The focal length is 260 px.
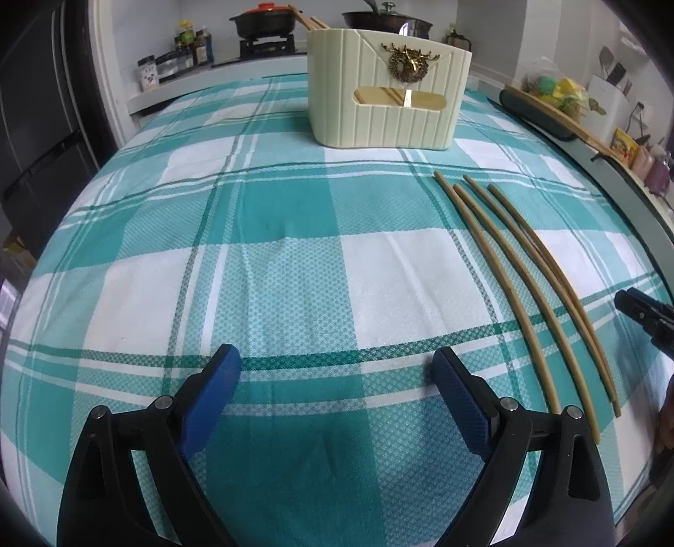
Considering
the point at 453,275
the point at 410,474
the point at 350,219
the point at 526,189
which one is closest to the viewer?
the point at 410,474

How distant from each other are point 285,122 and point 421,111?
16.6cm

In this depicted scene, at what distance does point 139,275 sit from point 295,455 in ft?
0.471

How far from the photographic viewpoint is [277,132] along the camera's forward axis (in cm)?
25.6

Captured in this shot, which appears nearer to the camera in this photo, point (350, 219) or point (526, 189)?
point (350, 219)

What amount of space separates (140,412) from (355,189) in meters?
0.189

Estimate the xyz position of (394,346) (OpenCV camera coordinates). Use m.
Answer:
(0.028, 0.032, 0.116)

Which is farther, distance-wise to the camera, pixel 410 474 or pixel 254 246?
pixel 254 246

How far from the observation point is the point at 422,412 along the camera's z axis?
0.318 ft

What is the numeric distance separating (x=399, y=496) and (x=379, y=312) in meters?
0.088

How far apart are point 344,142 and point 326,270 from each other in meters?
0.153

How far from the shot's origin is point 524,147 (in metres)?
0.299

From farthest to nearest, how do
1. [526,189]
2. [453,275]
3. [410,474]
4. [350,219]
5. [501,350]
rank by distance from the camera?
1. [526,189]
2. [350,219]
3. [453,275]
4. [501,350]
5. [410,474]

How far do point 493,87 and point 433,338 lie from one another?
74.9 centimetres

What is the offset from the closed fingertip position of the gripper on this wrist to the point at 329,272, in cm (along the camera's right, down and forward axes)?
(-0.3, -3.8, 1.0)

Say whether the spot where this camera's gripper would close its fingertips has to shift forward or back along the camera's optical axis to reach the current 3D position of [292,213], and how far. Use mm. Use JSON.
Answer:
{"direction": "forward", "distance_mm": 39}

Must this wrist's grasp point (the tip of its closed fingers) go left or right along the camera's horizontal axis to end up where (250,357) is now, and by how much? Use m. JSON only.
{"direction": "left", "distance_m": 0.039}

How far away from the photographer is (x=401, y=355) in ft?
0.372

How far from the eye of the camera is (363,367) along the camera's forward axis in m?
0.110

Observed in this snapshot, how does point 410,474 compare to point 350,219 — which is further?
point 350,219

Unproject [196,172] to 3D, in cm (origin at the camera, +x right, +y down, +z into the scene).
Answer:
(-13.2, -10.2, 20.9)

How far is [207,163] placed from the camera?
0.217 metres

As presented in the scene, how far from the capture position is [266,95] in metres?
0.377

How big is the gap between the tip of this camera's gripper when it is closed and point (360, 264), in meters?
0.047

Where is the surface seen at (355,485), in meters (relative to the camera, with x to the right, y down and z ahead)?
(0.008, 0.082, 0.079)

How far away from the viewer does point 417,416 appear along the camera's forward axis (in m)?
0.096

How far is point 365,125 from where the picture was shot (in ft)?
0.701
